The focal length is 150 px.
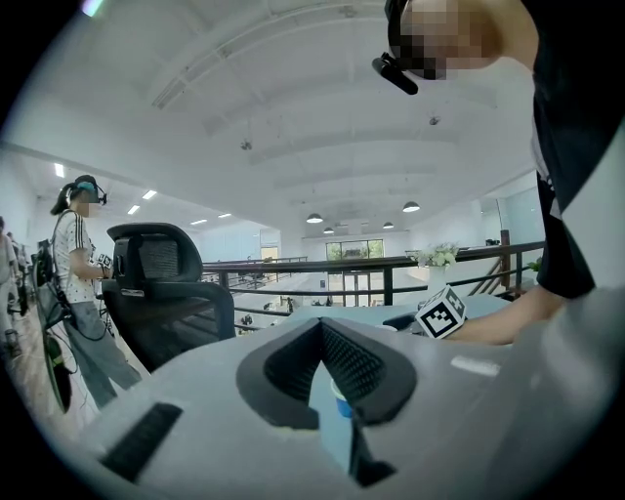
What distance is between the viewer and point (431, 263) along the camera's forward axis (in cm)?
52.9

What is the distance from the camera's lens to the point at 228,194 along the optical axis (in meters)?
3.174

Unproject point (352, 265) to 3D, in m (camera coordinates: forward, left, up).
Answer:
(1.007, -0.242, -0.125)

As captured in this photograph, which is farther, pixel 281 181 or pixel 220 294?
pixel 281 181

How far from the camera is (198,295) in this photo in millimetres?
304

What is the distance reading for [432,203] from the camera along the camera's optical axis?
187.69 inches

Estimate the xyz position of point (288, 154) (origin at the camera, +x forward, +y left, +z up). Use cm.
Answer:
(346.0, 75.2, 242.3)

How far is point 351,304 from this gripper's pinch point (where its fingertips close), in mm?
7716

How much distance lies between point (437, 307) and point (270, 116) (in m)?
3.529

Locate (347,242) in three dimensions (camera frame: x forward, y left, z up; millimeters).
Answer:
(7039, -1442, 220)

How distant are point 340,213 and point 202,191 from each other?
17.870 feet

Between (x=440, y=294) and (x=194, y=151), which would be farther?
(x=194, y=151)

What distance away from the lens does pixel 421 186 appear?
460.7cm

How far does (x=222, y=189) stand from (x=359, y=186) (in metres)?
4.357

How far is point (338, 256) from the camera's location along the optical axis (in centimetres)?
709.7

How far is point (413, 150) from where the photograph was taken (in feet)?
10.233

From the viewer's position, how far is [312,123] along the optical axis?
2560 millimetres

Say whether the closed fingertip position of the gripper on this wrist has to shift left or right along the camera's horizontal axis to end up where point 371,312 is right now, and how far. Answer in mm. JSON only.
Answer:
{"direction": "right", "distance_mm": 284}

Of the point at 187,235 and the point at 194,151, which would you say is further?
the point at 194,151

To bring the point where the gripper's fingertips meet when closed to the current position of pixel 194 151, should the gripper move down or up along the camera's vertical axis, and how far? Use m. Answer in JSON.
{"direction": "up", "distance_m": 1.888}

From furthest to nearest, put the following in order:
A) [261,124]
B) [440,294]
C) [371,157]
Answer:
[371,157] > [261,124] > [440,294]

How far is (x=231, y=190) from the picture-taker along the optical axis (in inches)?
128.88

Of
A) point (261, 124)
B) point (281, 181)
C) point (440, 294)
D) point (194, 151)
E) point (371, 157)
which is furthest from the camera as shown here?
point (281, 181)

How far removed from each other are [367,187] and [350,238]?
2633 millimetres

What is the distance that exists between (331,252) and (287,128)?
546.8cm

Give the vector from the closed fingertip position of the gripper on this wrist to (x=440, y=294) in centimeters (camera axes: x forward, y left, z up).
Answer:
(11.7, -22.8, -3.7)

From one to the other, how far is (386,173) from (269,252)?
17.200ft
